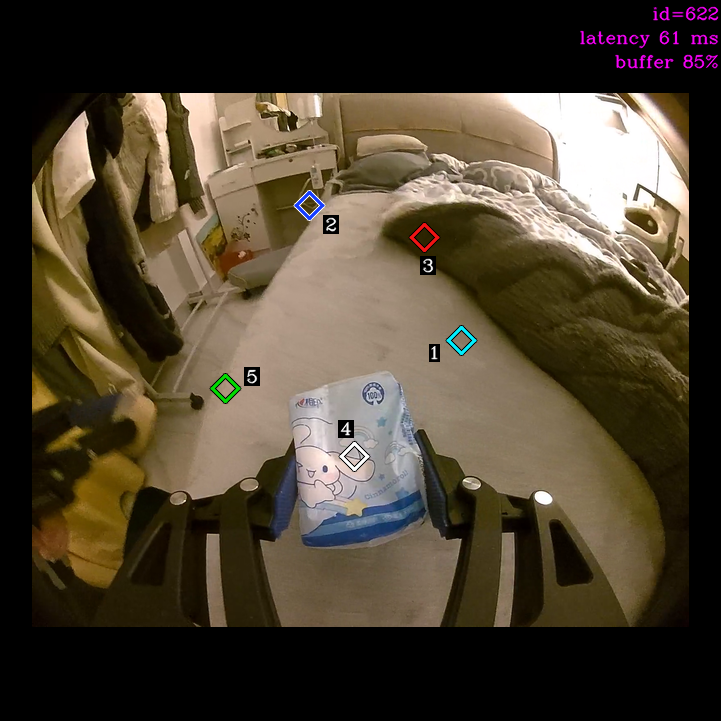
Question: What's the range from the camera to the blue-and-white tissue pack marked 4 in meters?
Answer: 0.098 meters

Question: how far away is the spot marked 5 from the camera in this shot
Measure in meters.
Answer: 0.226 meters

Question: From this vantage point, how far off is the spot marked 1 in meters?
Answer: 0.225 meters

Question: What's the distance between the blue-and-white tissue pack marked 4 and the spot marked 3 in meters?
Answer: 0.329 meters

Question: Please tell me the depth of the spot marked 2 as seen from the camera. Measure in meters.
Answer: 1.268 meters

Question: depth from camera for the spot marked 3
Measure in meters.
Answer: 0.319 meters

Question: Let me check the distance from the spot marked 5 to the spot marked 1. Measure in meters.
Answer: 0.235 meters

